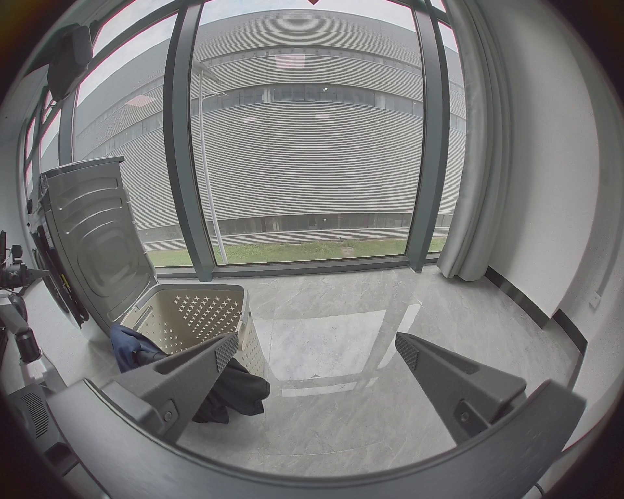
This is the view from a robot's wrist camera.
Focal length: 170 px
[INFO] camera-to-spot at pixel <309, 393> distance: 47 cm
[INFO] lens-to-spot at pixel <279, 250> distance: 113 cm
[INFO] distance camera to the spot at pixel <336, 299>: 90 cm
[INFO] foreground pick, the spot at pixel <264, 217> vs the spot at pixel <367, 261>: the spot at pixel <264, 217>
